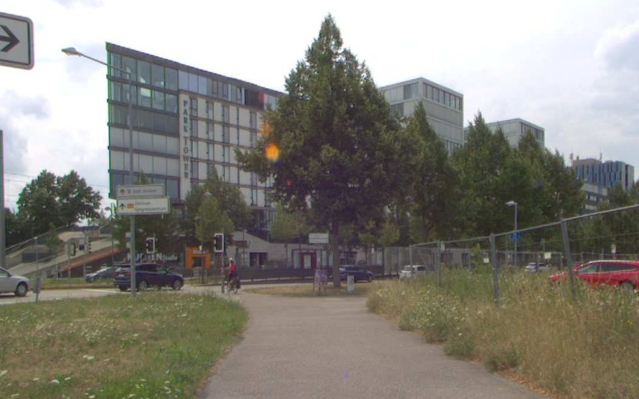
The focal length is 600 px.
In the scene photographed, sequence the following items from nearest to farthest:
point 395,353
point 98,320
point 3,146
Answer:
point 395,353 < point 98,320 < point 3,146

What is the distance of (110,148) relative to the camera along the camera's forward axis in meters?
78.1

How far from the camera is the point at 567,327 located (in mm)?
7079

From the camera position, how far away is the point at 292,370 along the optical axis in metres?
8.10

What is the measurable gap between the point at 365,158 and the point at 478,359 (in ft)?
74.9

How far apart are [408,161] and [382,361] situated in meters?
27.0

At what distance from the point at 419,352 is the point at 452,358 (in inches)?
32.5

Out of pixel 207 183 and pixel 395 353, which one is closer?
pixel 395 353

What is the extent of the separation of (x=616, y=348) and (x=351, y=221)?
25.7 meters

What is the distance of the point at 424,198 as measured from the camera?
4267 centimetres

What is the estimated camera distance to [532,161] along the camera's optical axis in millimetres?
56420

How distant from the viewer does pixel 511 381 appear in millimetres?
6920

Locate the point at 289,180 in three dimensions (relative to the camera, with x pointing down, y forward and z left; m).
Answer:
(-0.95, 31.22, 1.56)

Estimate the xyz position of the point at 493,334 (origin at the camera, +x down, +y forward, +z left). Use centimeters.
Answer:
(176, 796, -236)

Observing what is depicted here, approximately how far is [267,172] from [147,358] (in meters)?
24.6

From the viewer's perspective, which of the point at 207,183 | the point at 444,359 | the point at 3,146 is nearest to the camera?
the point at 444,359

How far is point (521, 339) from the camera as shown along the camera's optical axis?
7588mm

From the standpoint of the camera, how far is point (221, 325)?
12.8 metres

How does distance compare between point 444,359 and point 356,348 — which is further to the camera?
point 356,348

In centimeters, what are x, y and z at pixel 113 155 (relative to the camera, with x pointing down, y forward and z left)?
(-537, 7854, 2669)

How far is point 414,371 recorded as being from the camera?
25.2 ft

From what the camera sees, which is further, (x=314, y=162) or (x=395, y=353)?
(x=314, y=162)

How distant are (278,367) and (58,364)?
303 cm
